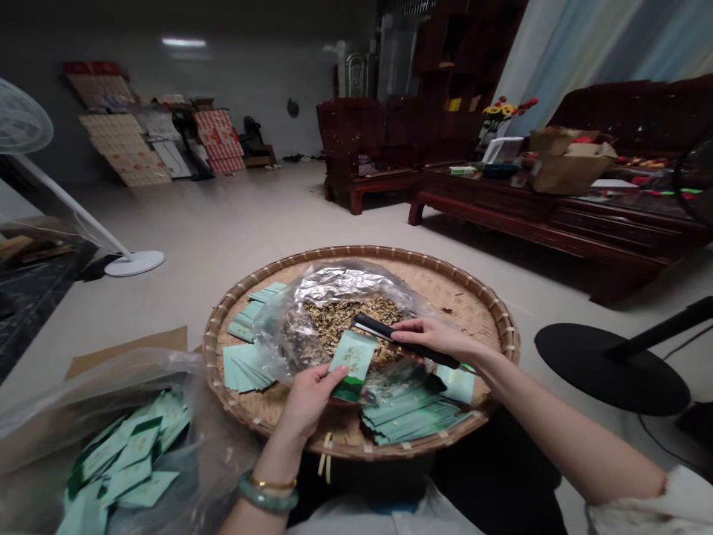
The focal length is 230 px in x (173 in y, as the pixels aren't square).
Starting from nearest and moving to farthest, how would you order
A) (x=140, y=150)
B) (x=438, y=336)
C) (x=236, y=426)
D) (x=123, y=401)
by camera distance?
(x=438, y=336) < (x=236, y=426) < (x=123, y=401) < (x=140, y=150)

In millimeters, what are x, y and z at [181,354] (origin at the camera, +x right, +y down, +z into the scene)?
(-401, 263, 495)

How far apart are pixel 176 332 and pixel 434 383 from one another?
0.725 m

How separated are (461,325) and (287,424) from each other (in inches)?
17.76

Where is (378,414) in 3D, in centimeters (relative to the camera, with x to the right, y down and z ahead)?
(3.1, 29.3, 35.4)

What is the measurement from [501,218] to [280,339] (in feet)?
4.774

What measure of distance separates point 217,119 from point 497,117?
4062 mm

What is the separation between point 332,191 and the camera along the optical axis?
2.475 metres

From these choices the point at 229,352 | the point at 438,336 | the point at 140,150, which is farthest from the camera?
the point at 140,150

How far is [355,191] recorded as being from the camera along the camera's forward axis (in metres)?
1.970

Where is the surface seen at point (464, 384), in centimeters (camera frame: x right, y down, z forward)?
(19.1, 27.9, 43.7)

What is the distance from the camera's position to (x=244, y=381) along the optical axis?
1.443 feet

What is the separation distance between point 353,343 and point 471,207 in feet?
4.841

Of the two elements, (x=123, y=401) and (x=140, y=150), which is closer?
(x=123, y=401)

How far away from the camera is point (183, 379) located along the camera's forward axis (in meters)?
0.530

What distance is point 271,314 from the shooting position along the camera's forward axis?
0.426 m

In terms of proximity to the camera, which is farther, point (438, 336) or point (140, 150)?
point (140, 150)

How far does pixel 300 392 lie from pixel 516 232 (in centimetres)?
153.0

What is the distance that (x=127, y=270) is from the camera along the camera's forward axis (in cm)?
149.4

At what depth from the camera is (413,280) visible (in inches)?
29.00

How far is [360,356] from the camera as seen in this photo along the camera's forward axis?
0.351 m

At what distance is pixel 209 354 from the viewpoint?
451 mm

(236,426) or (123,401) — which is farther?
(123,401)
